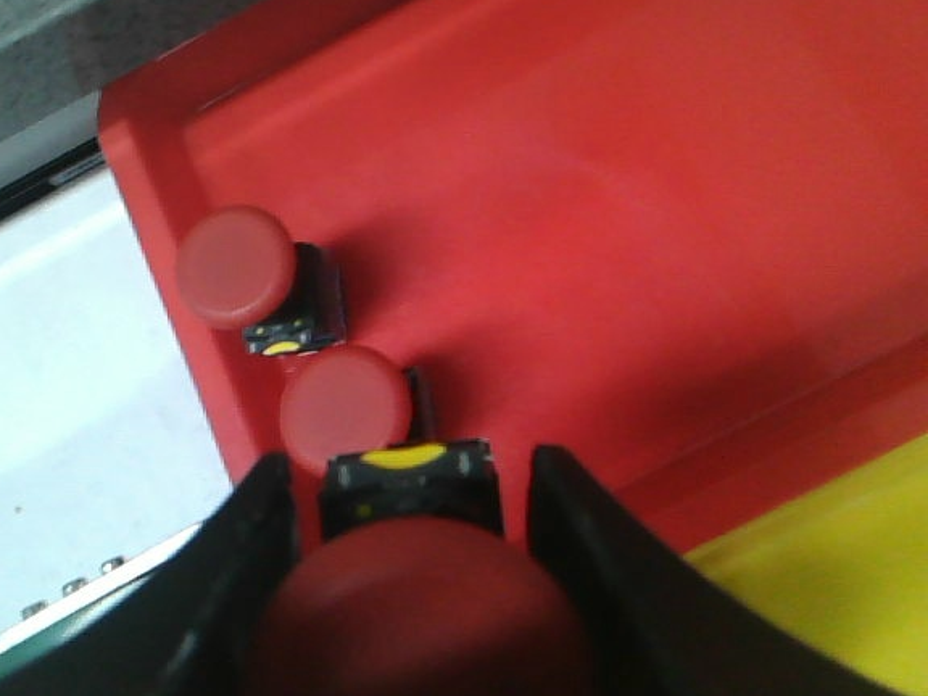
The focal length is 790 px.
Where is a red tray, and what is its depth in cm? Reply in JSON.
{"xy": [611, 176], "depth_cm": 29.8}
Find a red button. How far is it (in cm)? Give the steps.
Location: (236, 261)
Opposite edges: (188, 305), (284, 228)
Size in the image = √((284 - 188)² + (305 - 228)²) = 123 px
True size ≈ 3.7 cm
Depth = focal length × true size / size in the image = 790 × 3.7 / 123 = 23.8 cm
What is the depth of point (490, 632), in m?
0.079
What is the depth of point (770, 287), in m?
0.280
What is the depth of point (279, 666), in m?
0.080
